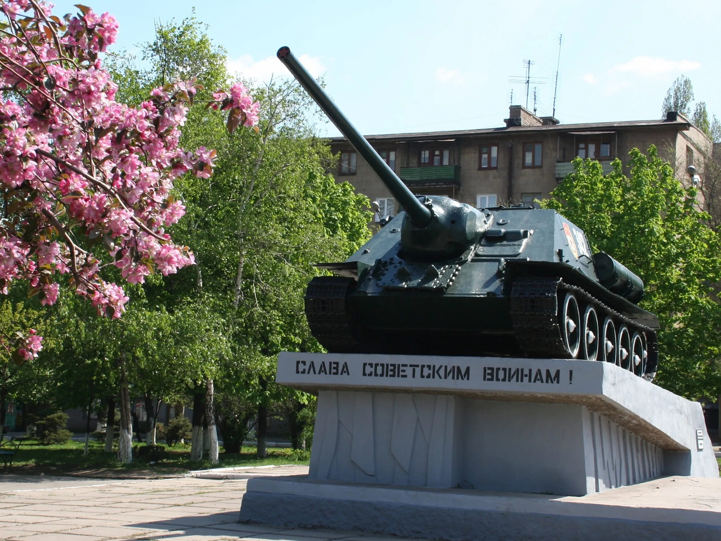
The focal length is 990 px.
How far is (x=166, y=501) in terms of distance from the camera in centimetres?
1142

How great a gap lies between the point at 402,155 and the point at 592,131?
8917mm

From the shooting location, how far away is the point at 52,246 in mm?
6777

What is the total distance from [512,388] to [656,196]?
20094 mm

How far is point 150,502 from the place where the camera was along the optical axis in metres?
11.1

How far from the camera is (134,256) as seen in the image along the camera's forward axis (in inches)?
260

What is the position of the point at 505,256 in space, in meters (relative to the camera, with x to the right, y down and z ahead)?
(1.49, -0.15, 10.26)

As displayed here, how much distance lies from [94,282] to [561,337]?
458 centimetres

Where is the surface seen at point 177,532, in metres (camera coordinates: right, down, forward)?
(-1.54, 2.21, 8.30)

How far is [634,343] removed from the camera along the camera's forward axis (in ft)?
45.1

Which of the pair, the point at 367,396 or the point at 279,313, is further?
the point at 279,313

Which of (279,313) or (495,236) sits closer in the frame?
(495,236)

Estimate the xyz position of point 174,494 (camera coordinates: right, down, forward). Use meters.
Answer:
(-2.42, 2.91, 12.81)

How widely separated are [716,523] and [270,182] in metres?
16.1

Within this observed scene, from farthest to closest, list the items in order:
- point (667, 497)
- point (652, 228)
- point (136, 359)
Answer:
point (652, 228) > point (136, 359) > point (667, 497)

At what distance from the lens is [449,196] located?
47603 mm

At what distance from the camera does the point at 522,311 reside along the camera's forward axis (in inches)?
363

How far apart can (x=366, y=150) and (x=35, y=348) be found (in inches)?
154

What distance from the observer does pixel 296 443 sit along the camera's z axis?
106 ft

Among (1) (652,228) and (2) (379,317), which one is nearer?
(2) (379,317)

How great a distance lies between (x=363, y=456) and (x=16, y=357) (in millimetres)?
3942

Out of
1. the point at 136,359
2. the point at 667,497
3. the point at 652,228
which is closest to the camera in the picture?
the point at 667,497

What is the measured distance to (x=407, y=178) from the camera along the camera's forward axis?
4626 cm
